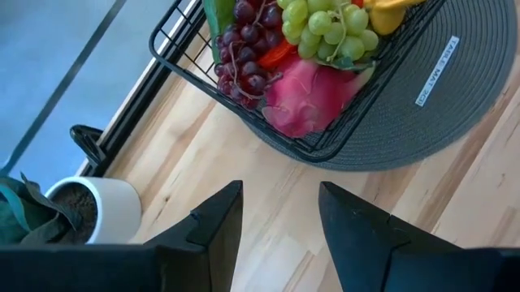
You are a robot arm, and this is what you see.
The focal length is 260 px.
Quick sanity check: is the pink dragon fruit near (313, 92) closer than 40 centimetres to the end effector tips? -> yes
